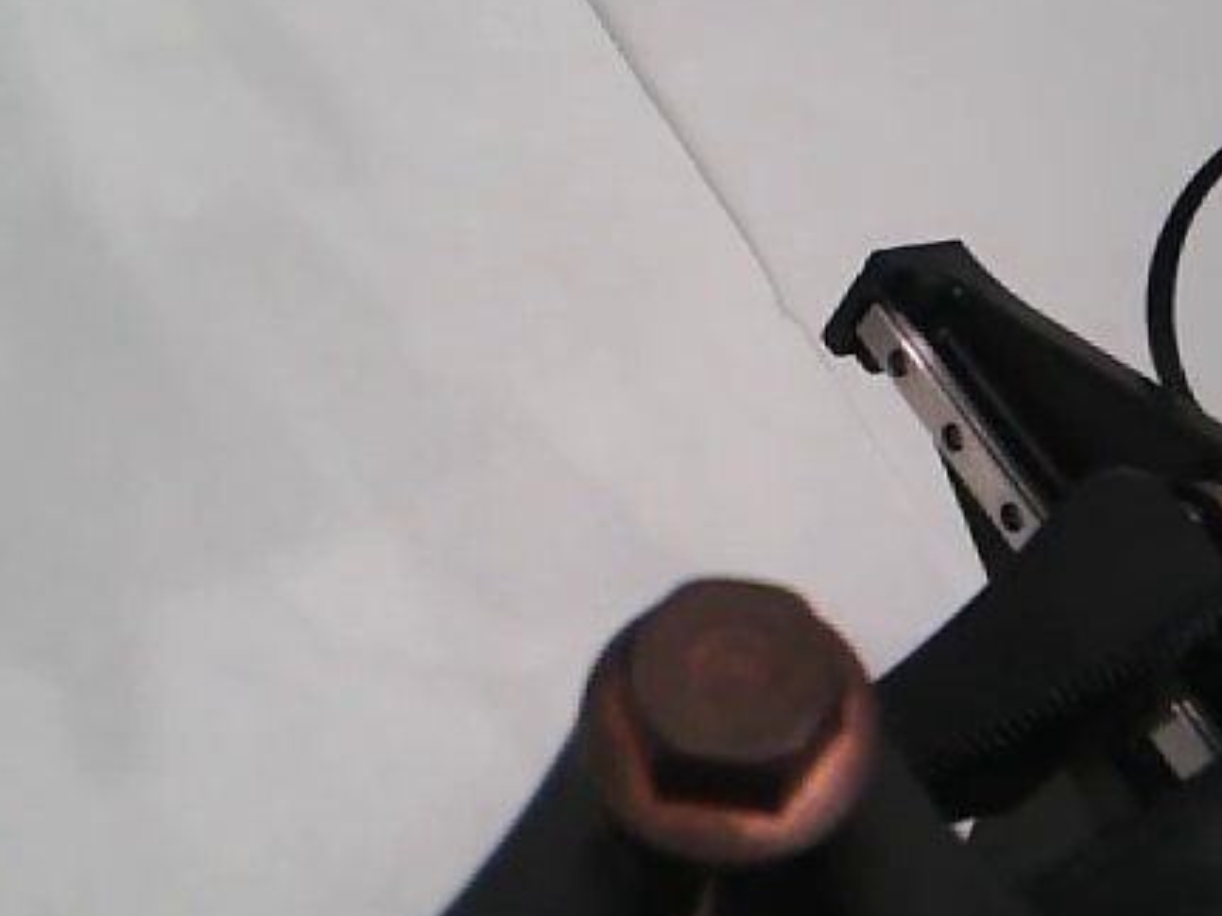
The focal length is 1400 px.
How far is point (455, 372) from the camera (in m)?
0.595
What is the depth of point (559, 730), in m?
0.543
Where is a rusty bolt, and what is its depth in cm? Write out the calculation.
Position in the image: (732, 716)
Opposite edges: (629, 828), (829, 627)
Apparent size = √((829 - 629)² + (828 - 627)²) = 284 px
True size ≈ 1.7 cm
Distance from the camera = focal length × true size / apparent size = 1400 × 1.7 / 284 = 8.4 cm
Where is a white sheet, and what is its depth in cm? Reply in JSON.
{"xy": [290, 347], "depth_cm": 53.6}
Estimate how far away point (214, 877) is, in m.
0.421
